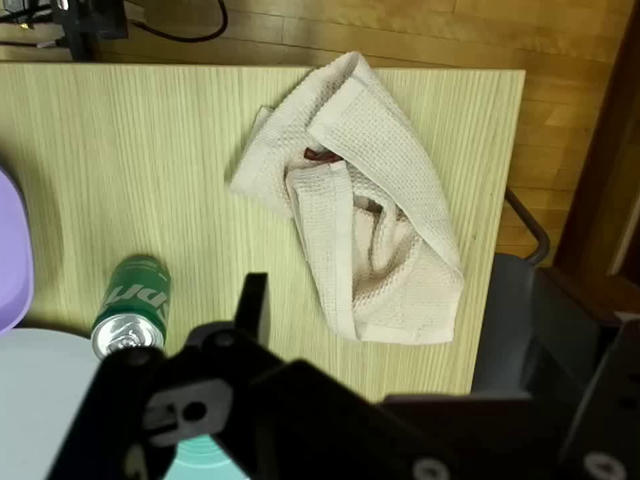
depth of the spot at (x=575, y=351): 0.136m.
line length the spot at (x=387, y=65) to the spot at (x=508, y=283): 0.677m.
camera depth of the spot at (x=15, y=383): 0.488m.
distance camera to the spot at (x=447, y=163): 0.531m.
